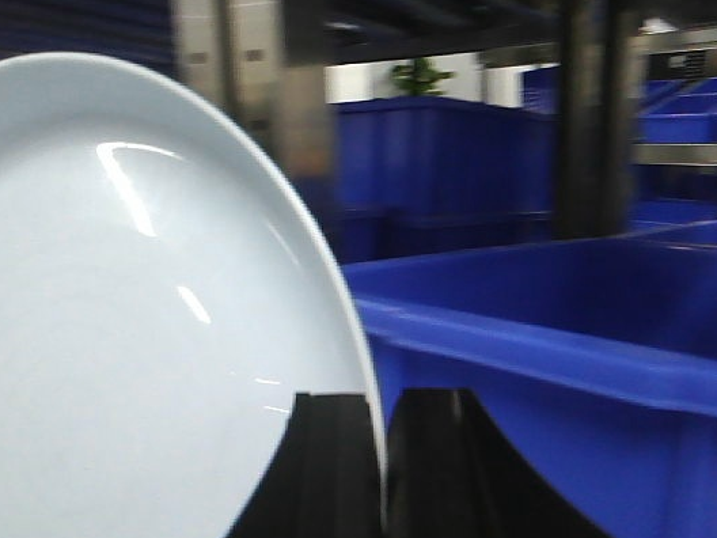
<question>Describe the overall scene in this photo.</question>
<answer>A smooth, glossy white round object fills the left side of the view, close to the camera, with dark gripper parts at the bottom. Behind it are large blue plastic bins and metal uprights, somewhat out of focus. A bit of green foliage shows near the top.</answer>
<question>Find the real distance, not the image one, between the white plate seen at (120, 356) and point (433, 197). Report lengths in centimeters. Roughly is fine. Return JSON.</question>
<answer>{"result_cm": 74}</answer>
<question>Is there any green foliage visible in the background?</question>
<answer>Yes, some green leaves are visible near the top.</answer>
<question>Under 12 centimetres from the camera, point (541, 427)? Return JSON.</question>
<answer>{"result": false}</answer>
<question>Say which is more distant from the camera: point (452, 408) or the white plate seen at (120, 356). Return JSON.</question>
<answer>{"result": "white plate seen at (120, 356)"}</answer>
